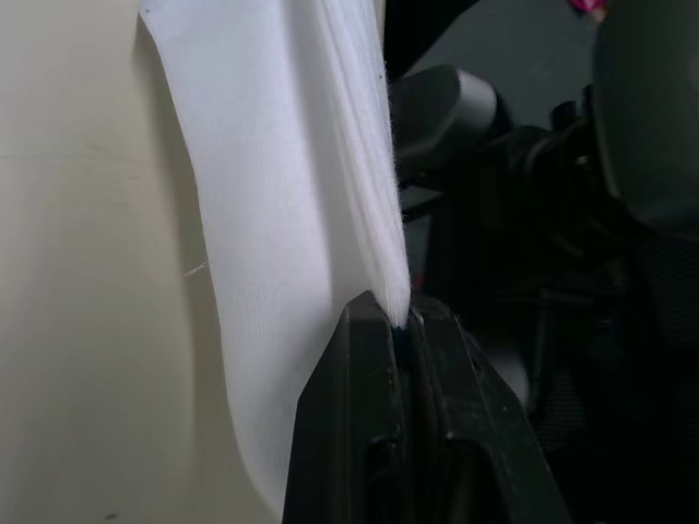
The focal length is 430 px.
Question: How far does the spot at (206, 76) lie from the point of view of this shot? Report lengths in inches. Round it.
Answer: About 5 inches from the camera.

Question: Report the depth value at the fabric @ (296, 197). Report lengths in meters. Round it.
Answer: The fabric @ (296, 197) sits about 0.11 meters away.

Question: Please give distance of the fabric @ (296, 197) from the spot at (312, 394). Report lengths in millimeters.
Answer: About 56 millimeters apart.

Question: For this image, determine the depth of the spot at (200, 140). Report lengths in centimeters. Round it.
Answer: 13 centimeters or so.

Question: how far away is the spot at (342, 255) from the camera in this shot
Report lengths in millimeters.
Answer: It's 96 millimeters away.

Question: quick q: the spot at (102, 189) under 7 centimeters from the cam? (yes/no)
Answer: no

